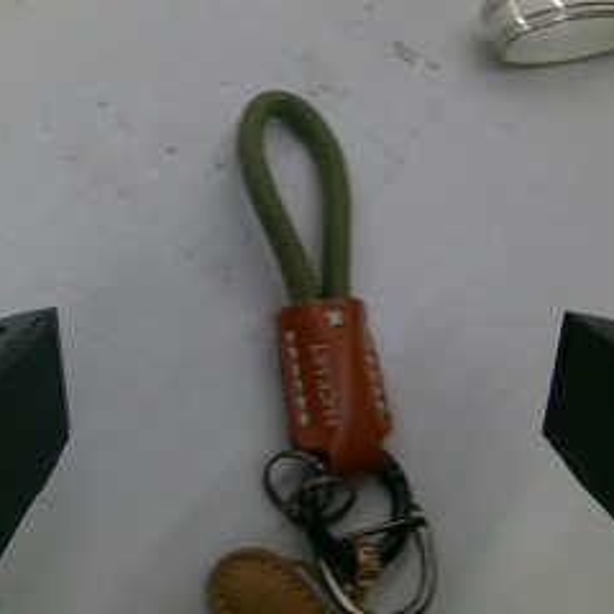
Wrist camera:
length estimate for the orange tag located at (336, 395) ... 3.8cm
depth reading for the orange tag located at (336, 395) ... 12.2cm
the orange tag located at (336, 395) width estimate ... 2.3cm
